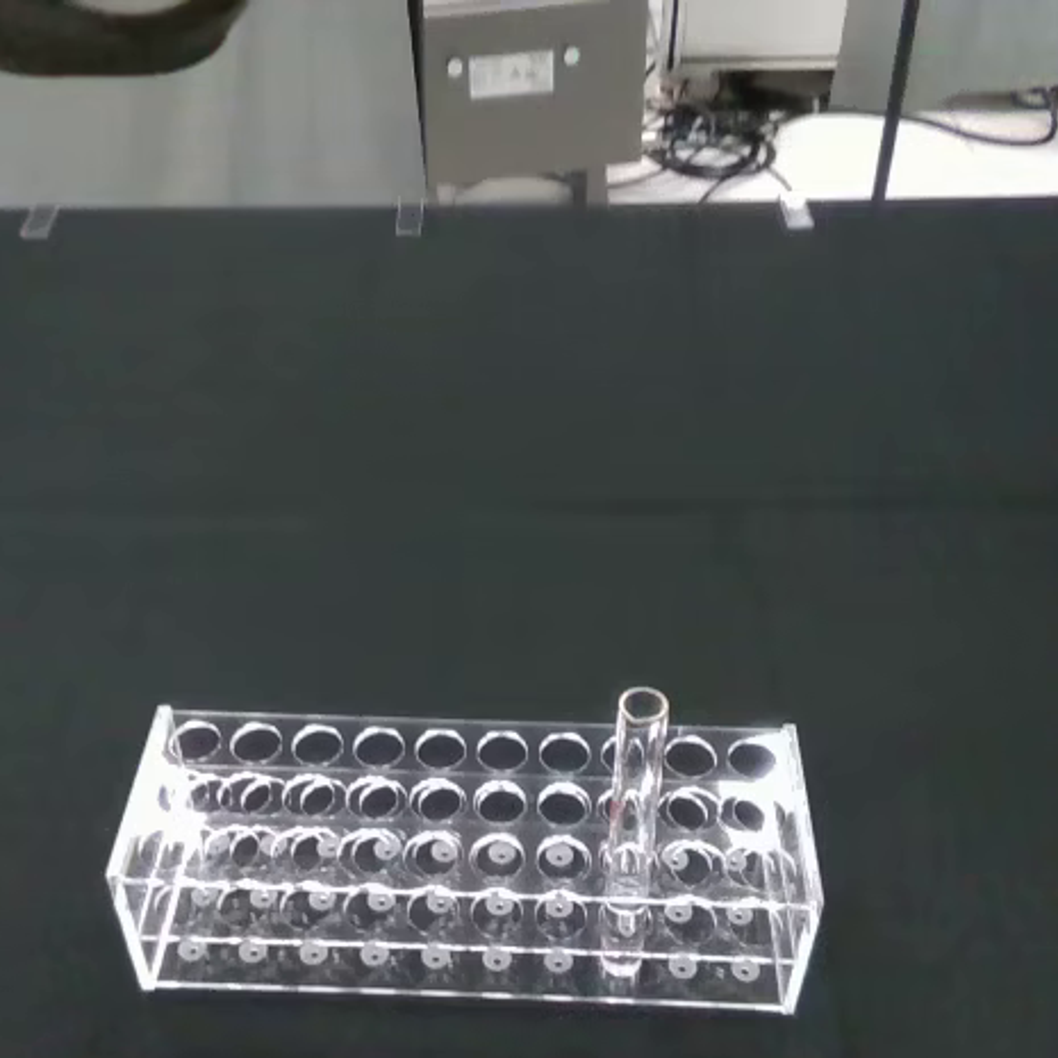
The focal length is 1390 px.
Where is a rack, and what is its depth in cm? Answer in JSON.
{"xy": [465, 874], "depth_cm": 50.7}
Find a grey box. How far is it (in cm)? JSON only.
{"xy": [531, 78], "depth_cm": 189.8}
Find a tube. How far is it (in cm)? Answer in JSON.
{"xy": [635, 799], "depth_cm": 47.4}
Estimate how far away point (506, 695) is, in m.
0.645
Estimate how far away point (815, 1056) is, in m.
0.514
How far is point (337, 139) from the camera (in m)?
1.520
